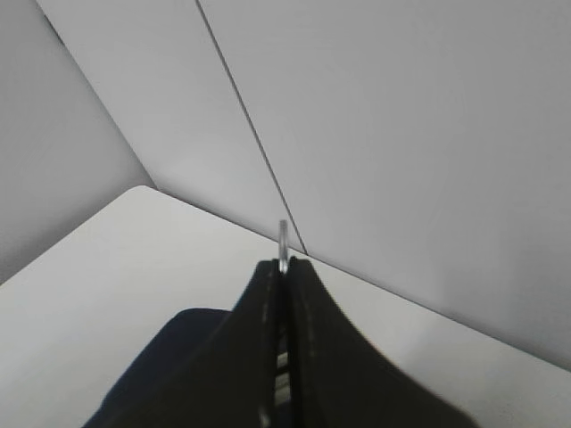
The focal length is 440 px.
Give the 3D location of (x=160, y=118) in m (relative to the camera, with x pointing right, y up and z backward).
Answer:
(-0.169, 0.104, -0.579)

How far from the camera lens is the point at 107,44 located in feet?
1.782

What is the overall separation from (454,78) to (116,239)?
58.1 centimetres

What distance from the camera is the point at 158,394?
0.209ft

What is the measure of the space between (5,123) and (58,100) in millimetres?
82

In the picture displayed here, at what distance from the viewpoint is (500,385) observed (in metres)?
0.319

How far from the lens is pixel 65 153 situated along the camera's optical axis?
73.2cm

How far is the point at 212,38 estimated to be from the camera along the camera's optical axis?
1.209 ft

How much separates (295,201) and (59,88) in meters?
0.477

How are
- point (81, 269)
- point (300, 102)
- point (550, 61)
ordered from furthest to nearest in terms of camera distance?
1. point (81, 269)
2. point (300, 102)
3. point (550, 61)

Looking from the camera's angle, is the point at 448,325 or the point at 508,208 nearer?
the point at 508,208

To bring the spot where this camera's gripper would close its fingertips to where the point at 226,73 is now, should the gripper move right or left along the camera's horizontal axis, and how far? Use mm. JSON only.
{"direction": "left", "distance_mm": 53}

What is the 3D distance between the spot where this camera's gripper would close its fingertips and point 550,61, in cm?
16.1

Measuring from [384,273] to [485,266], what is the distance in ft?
0.391

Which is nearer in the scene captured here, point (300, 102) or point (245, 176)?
point (300, 102)

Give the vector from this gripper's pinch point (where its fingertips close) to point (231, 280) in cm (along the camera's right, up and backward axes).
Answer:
(-6.5, -7.2, -39.2)

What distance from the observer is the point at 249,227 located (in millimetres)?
603

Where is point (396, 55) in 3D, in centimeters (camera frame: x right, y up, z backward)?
(6.1, 8.0, -24.8)

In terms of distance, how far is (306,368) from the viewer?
0.070 meters

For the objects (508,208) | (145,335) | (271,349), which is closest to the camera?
(271,349)

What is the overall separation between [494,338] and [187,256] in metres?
0.374

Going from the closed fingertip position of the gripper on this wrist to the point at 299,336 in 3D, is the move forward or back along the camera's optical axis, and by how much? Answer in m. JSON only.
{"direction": "back", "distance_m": 0.040}

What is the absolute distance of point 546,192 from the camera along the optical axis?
23.7 cm

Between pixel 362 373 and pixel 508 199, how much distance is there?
22.4 centimetres

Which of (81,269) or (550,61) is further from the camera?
(81,269)

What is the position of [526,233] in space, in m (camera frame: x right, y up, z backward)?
(0.143, -0.022, -0.265)

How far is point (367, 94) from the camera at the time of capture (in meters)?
0.282
